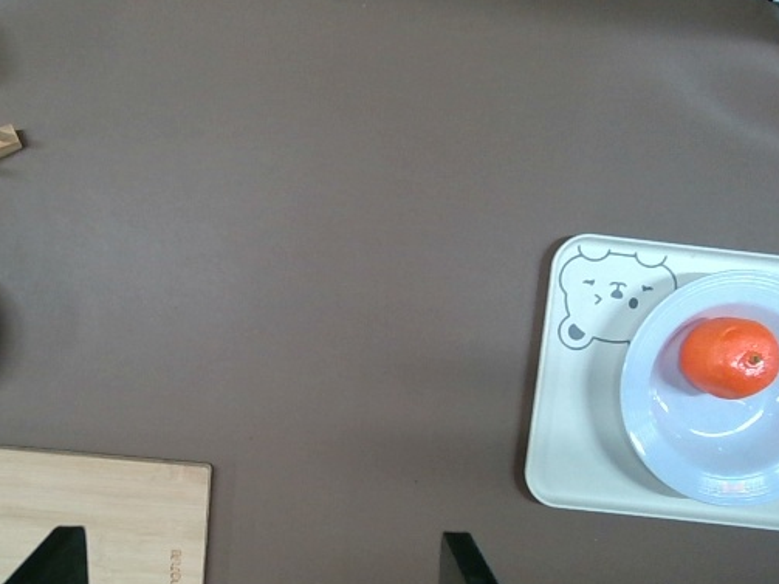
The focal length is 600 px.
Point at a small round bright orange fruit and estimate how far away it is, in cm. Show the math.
Location: (728, 355)
Edges: (730, 318), (730, 398)
Size in pixels = 398 - 318 = 80 px
Physical size ≈ 7.4 cm
Depth = focal length × physical size / size in pixels = 600 × 7.4 / 80 = 55.5 cm
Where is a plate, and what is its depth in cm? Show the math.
Location: (722, 451)
Edges: (706, 276), (706, 502)
Size in pixels = 502 - 276 = 226 px
Physical size ≈ 22.2 cm
Depth = focal length × physical size / size in pixels = 600 × 22.2 / 226 = 58.9 cm
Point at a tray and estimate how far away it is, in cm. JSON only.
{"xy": [581, 467], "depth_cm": 58.8}
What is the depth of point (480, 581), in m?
0.124
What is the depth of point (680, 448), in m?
0.588
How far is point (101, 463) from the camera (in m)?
0.582
